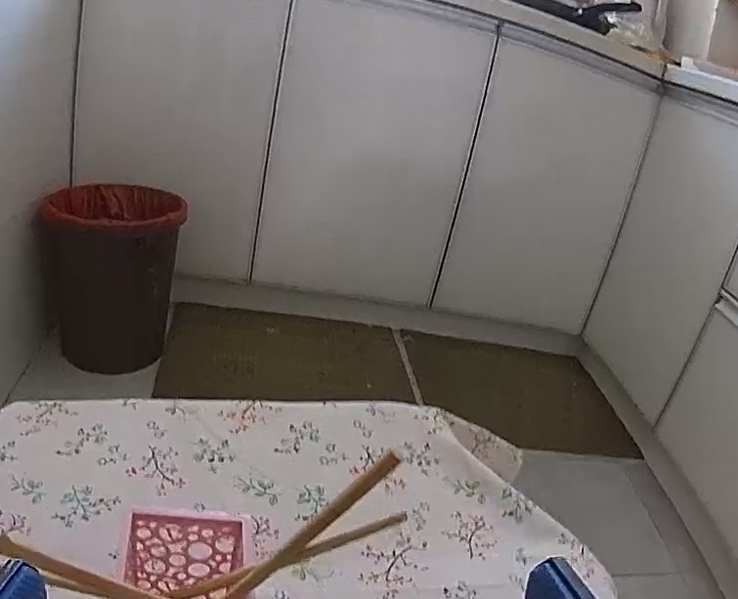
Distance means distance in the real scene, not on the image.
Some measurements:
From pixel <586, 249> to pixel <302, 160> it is 67.0 cm.
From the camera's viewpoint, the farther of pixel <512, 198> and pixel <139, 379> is pixel <512, 198>.
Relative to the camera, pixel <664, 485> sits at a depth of 107.8 cm.
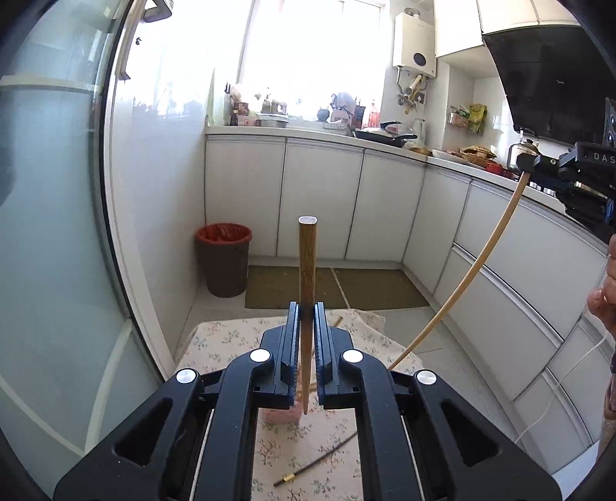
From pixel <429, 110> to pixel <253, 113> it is 134.6 cm.
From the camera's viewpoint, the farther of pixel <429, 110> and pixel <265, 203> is pixel <429, 110>.
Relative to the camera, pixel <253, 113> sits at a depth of 143.9 cm.
